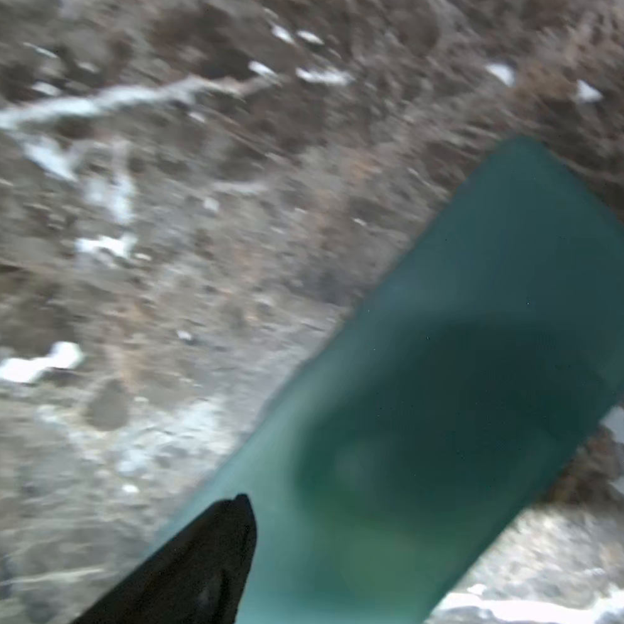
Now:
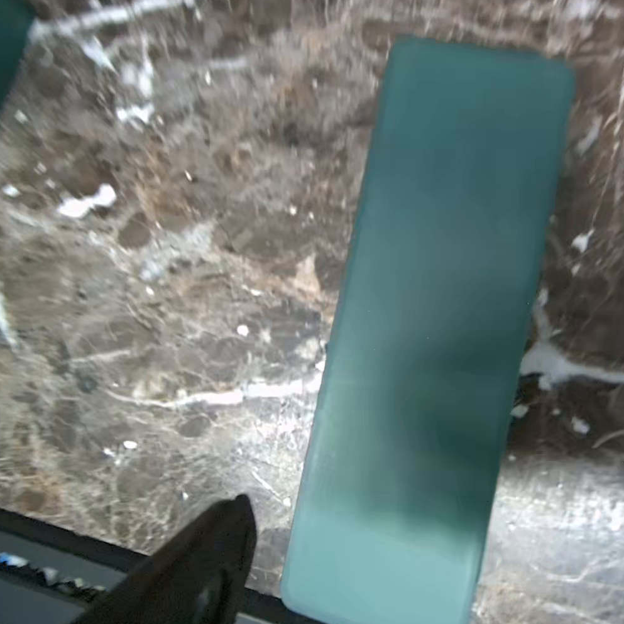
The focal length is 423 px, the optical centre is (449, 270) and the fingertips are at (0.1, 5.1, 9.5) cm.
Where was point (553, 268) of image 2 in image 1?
out of view
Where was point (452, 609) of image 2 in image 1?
out of view
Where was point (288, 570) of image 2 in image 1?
out of view
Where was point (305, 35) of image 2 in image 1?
[346, 156]
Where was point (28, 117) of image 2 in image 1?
out of view
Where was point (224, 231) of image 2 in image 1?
[235, 412]
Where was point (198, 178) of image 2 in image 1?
[198, 339]
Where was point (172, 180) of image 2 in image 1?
[161, 339]
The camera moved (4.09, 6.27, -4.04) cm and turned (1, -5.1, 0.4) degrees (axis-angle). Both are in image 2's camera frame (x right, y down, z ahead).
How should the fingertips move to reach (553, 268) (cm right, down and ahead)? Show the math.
In image 1: out of view, so can't triangulate
Depth: about 16.5 cm
Right of the camera = (x - centre x) * depth / focal length = (553 - 449) * 16.5 / 423 = 4.1 cm
Down from the camera = (y - centre y) * depth / focal length = (268 - 270) * 16.5 / 423 = -0.1 cm
From the fingertips = (right, down, depth) - fingertips = (4.1, -0.1, 16.5) - (0.1, 5.1, 9.5) = (4.0, -5.2, 7.0) cm
Between the fingers? no
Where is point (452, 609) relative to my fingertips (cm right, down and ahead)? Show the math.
In image 1: out of view, so can't triangulate
Depth: about 13.0 cm
Right of the camera: about 0.1 cm
Down from the camera: about 9.7 cm
From the fingertips = (right, down, depth) - fingertips = (0.1, 9.7, 13.0) - (0.1, 5.1, 9.5) = (0.0, 4.6, 3.5) cm
Between the fingers? no
